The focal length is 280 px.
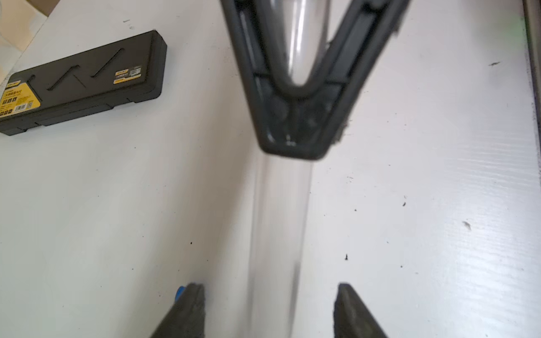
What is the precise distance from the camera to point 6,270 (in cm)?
30.8

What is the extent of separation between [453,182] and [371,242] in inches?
3.10

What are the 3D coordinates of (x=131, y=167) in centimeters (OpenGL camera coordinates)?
(-15.4, 0.3, -31.2)

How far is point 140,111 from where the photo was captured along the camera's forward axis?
1.114 ft

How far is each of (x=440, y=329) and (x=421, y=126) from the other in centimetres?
14.3

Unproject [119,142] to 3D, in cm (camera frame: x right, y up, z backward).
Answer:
(-17.9, 3.1, -33.0)

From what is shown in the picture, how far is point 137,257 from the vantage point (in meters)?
0.272

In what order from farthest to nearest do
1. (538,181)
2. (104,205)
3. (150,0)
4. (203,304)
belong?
(150,0) > (104,205) > (538,181) > (203,304)

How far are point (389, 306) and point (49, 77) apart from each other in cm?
46.7

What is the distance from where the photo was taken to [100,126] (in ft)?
1.143

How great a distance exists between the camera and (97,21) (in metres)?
0.439

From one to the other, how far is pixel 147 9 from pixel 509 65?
46.1 centimetres

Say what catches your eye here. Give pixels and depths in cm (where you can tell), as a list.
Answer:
- clear test tube (279, 219)
- counter (85, 237): 29.6 cm

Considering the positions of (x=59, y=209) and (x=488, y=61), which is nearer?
(x=488, y=61)

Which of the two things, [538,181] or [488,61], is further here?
[488,61]

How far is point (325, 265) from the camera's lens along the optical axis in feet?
0.747

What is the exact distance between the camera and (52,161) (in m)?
0.349

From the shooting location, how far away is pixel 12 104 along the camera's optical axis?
0.369 metres
